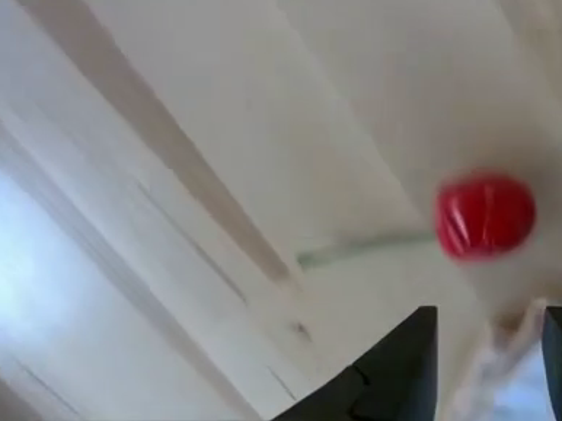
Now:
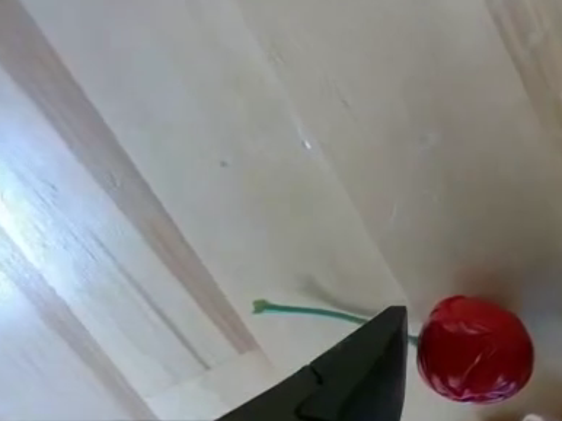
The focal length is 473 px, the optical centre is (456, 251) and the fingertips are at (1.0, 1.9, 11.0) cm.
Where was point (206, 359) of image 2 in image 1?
[240, 287]
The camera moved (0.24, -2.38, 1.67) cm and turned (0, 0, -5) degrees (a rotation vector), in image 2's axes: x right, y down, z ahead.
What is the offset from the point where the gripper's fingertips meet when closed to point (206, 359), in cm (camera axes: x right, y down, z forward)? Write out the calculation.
Match in image 1: (240, 287)
Lens distortion: small
Without the rotation = (240, 287) rotated by (0, 0, 5) degrees = (238, 268)
Disparity in y = 268 - 359 = -91 px
Pixels from centre = 268 - 251 = 17 px
Depth = (focal length × move down - pixels from centre × move ahead) / disparity = (473 × (-2.38) - 17 × 1.67) / (-91) = (-1125.74 - 28.39) / (-91) = -1154.13 / (-91) = 12.7 cm
Right of the camera = (x - centre x) × depth / focal length = (206 - 456) × 12.7 / 473 = -6.7 cm
Down from the camera = (y - centre y) × depth / focal length = (359 - 251) × 12.7 / 473 = 2.9 cm
From the fingertips = (right, down, depth) - fingertips = (-6.7, 2.9, 12.7) - (1.0, 1.9, 11.0) = (-7.7, 1.0, 1.7) cm
Would closing now pinch that exact spot? no
